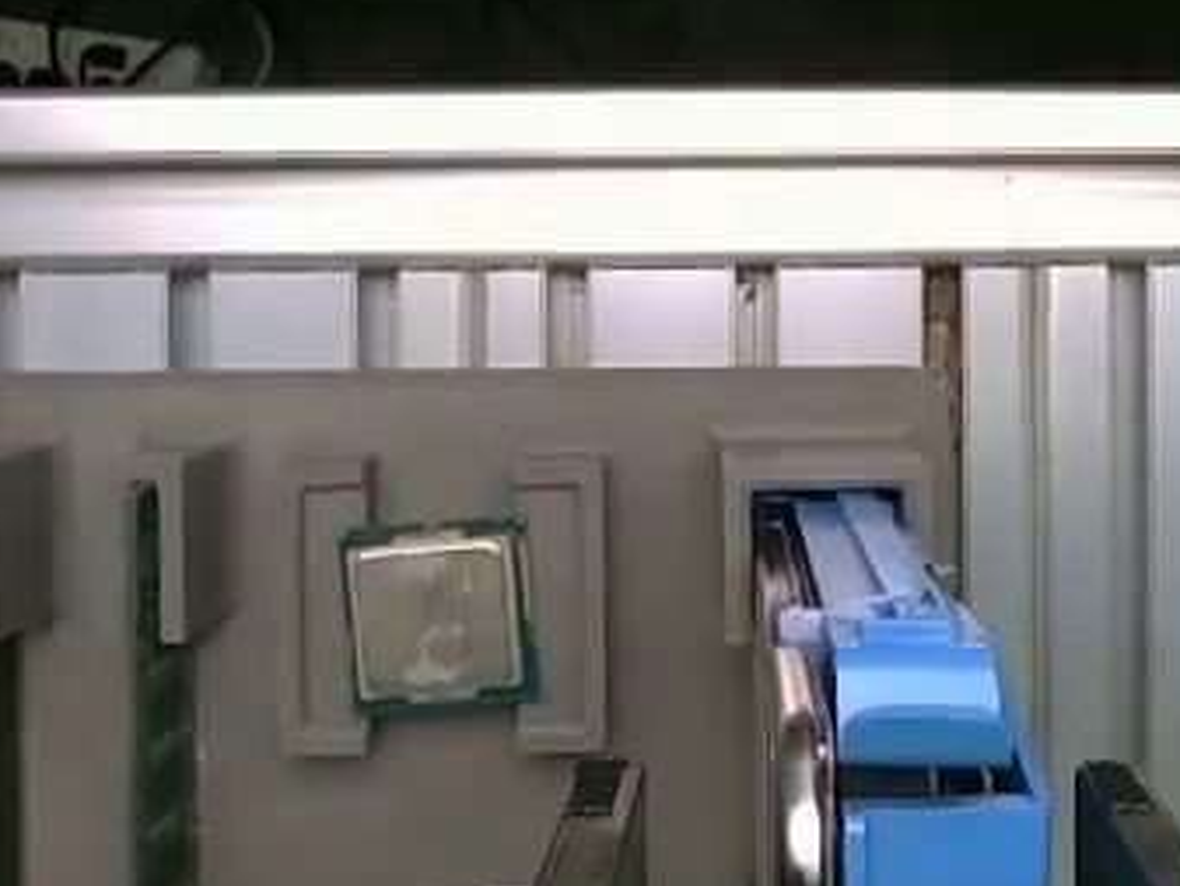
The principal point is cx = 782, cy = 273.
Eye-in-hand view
Tell me the x, y and z of the disk as seen from the camera, in cm, with x right, y down, z forward.
1.1, 5.4, 13.7
Where in 3D space is the processor chip, relative to the camera? Use the camera axes x right, y down, z forward and give the answer in cm.
-6.9, 6.8, 27.3
